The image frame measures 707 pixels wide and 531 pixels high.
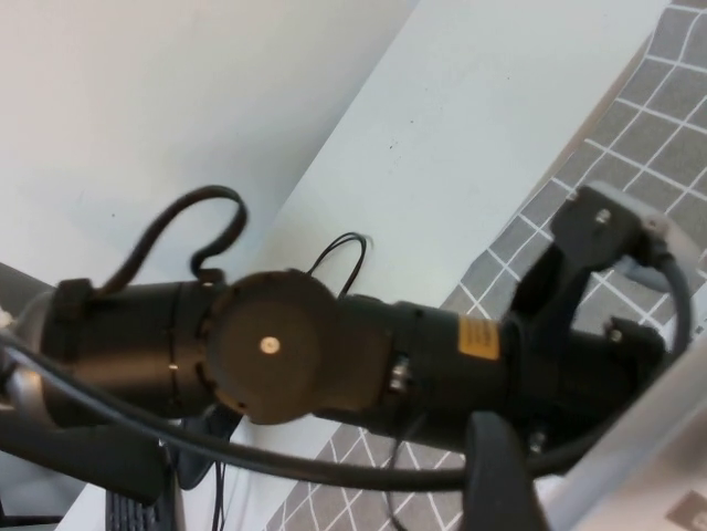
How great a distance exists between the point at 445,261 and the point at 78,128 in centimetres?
95.6

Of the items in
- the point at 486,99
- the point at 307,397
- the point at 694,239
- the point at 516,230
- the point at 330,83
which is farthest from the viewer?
the point at 330,83

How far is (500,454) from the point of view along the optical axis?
99 millimetres

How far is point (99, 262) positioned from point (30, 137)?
30.6 centimetres

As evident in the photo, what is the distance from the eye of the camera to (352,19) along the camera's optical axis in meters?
1.250

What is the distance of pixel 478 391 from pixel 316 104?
1157 mm

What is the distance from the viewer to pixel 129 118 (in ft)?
4.314

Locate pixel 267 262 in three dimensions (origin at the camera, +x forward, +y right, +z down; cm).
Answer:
(109.4, -13.6, -2.9)

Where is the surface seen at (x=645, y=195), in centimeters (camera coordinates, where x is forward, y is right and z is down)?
(47.5, 20.7, -6.0)

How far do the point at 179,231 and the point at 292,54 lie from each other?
1.513 ft

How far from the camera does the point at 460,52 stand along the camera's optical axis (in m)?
0.852

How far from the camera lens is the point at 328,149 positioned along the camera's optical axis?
1123 mm

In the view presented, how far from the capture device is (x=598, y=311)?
45.4 cm

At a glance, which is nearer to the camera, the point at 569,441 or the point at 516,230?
the point at 569,441

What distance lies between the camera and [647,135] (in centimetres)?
50.5

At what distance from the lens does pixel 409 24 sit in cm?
107.2

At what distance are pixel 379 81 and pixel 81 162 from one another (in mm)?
661

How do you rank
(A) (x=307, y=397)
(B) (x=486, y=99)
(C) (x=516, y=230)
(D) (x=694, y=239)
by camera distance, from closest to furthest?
1. (A) (x=307, y=397)
2. (D) (x=694, y=239)
3. (C) (x=516, y=230)
4. (B) (x=486, y=99)

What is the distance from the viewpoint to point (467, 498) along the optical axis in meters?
0.090

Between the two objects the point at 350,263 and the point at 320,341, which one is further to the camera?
the point at 350,263

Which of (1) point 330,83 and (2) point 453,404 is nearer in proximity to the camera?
(2) point 453,404

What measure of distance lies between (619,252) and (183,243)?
1332 millimetres

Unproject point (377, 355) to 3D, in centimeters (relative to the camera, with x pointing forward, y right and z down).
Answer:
(25.1, 1.0, 2.8)
